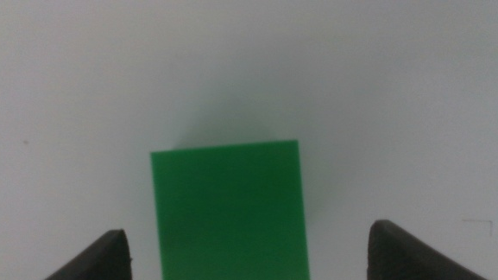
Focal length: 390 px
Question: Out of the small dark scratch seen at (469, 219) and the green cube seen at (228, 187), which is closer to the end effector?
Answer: The green cube

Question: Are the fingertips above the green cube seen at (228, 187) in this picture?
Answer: No

